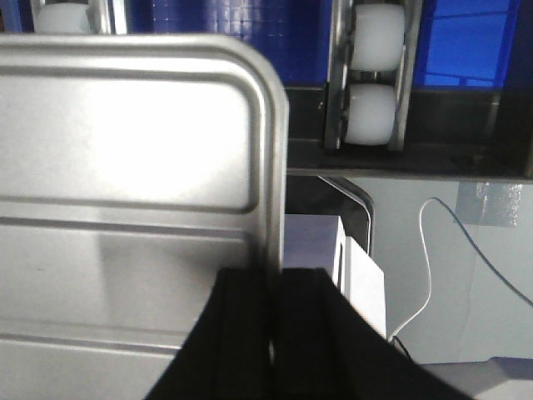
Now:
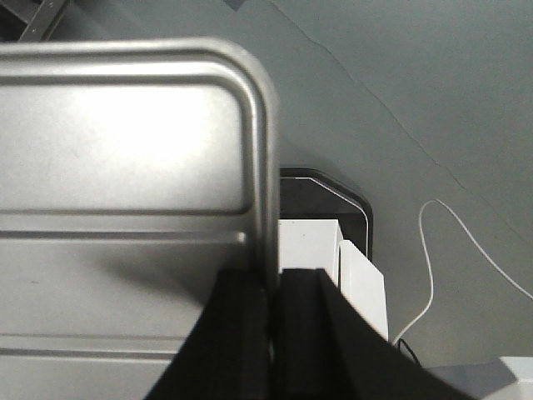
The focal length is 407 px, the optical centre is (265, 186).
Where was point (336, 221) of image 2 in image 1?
[338, 217]
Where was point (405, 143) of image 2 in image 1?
hidden
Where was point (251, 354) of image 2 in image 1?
on the gripper
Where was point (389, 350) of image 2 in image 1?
on the gripper
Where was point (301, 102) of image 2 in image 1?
hidden
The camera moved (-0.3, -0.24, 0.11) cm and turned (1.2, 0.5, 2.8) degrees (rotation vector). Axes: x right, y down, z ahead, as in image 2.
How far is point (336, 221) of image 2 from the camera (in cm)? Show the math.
Match in image 1: (338, 217)
Lens distortion: small
With the camera's turn undone = (338, 217) rotated by (-1.2, -0.5, -2.8) degrees = (336, 222)
Parallax in y = 222 − 221 = 1 px, too small to triangulate
Depth by eye ≈ 90.3 cm
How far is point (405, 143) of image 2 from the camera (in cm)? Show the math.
Match in image 1: hidden, so can't triangulate
Depth by eye ≈ 91.3 cm
